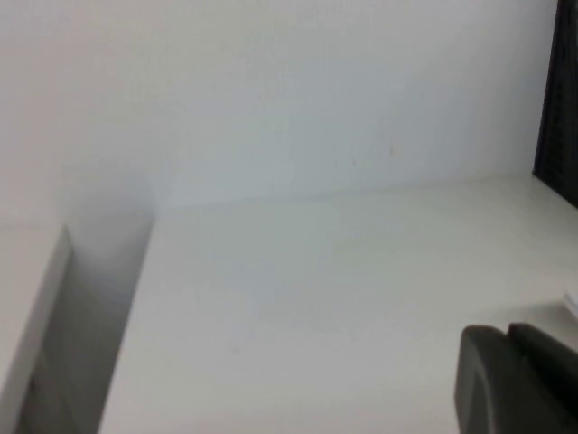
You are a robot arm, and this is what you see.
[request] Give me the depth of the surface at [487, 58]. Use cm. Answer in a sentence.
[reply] The camera is separated from the surface at [487, 58] by 56.9 cm.
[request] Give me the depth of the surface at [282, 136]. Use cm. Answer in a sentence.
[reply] The camera is separated from the surface at [282, 136] by 59.3 cm.
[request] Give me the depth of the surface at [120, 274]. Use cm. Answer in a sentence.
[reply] The camera is separated from the surface at [120, 274] by 66.3 cm.
